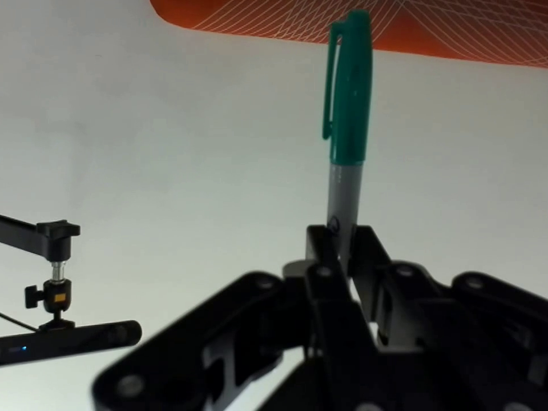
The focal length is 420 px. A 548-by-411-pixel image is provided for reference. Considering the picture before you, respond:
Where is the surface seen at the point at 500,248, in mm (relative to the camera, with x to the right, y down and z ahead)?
(575, 108, 1081)

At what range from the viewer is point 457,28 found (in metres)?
0.777

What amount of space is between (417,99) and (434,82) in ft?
0.173

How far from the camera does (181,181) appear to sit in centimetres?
98.0

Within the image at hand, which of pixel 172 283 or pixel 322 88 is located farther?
pixel 172 283

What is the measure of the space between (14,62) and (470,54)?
36.95 inches

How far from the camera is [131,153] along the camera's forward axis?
3.131 ft

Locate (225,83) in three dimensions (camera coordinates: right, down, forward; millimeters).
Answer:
(-110, -273, 935)

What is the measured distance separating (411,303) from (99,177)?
0.965m

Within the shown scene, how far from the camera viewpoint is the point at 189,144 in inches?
37.83

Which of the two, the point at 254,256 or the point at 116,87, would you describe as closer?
the point at 116,87

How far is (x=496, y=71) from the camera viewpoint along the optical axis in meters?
0.976

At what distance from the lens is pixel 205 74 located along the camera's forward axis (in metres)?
0.926

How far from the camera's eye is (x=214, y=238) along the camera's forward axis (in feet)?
3.344

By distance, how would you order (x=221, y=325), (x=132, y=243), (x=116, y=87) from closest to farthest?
(x=221, y=325) < (x=116, y=87) < (x=132, y=243)

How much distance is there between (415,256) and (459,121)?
343 millimetres

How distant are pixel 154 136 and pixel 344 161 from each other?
0.861 m

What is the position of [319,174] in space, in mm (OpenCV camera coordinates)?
(109, -73, 1003)

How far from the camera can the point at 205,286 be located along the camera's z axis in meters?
1.047

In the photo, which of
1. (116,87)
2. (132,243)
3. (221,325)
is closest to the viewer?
(221,325)

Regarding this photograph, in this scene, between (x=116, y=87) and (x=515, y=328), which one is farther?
(x=116, y=87)

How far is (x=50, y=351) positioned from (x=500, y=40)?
875 mm

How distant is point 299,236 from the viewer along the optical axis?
103.4 centimetres
